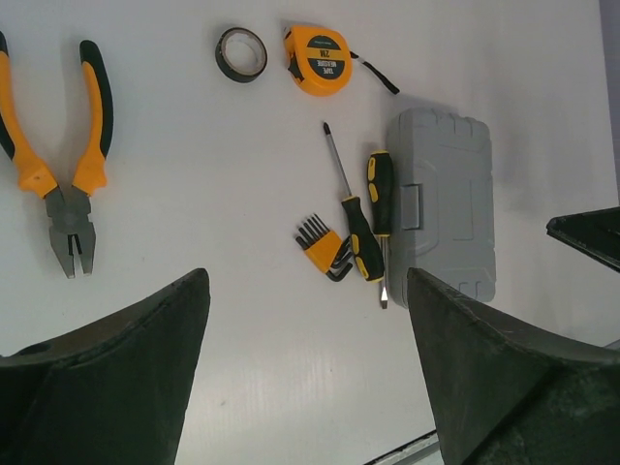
**You're trying to reach the screwdriver located at (364, 246). Move left or right?**
Right.

**how far left or right do the fingers have to go to be in line with the tape measure located at (320, 53)
No need to be exact. Don't use digits.**
Right by ten millimetres.

**does the gripper need to shift left to line up with the tool case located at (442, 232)**
No.

**How far is it, along the gripper's heading, from the fingertips to the screwdriver located at (364, 246)? No need to be exact. Don't use digits.**
One hundred thirty-four millimetres.

**Is the pliers located at (68, 207) left or right of the robot hand?**
Left.

**Forward gap along the gripper's axis between gripper tips and the tape measure located at (320, 53)? No need to be exact. Don't use digits.**
Two hundred fifty-nine millimetres.

